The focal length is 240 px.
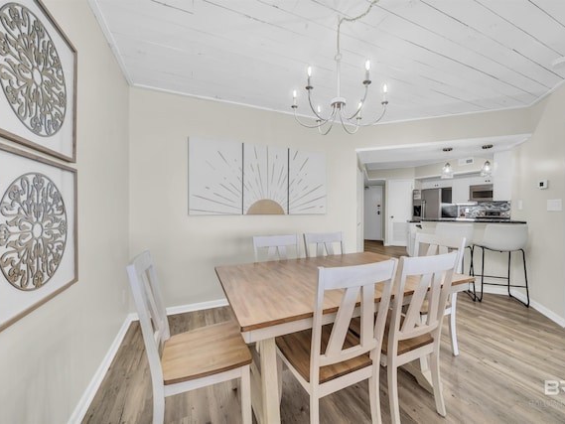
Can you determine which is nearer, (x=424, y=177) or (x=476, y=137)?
(x=476, y=137)

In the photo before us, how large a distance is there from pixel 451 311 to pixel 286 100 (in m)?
2.63

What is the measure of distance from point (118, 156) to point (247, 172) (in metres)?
1.27

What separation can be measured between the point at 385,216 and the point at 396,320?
250 inches

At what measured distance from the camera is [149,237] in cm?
262

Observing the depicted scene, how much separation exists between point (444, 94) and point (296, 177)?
192 centimetres

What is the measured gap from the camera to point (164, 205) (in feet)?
8.74

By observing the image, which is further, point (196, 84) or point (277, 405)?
point (196, 84)

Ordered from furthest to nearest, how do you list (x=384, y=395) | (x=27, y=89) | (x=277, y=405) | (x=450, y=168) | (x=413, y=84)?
(x=450, y=168)
(x=413, y=84)
(x=384, y=395)
(x=277, y=405)
(x=27, y=89)

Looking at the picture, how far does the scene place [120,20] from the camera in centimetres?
170

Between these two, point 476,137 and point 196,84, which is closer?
point 196,84

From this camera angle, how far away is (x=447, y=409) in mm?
1393

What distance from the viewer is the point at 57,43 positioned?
1.18 m

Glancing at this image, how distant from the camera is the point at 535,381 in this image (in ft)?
5.20

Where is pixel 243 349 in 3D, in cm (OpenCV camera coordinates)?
(-20, 72, 128)

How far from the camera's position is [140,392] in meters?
1.61

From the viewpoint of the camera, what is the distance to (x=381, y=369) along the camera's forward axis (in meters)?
1.78

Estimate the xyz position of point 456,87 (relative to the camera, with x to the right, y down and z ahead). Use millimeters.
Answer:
(1848, -1317, 2481)

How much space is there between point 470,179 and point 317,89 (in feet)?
16.6

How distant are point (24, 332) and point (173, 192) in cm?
187

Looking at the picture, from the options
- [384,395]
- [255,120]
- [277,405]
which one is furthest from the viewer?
[255,120]

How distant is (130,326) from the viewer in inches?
97.7

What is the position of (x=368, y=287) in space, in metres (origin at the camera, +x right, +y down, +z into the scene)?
(0.39, 0.34, 1.07)
